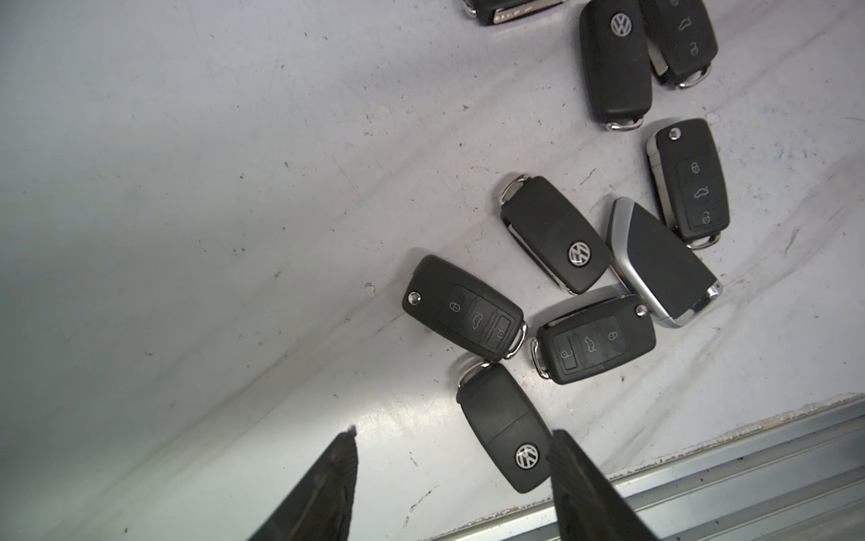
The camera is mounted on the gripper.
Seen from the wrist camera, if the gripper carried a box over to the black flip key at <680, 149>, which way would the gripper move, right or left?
right
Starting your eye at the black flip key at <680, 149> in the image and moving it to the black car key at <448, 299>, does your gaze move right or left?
left
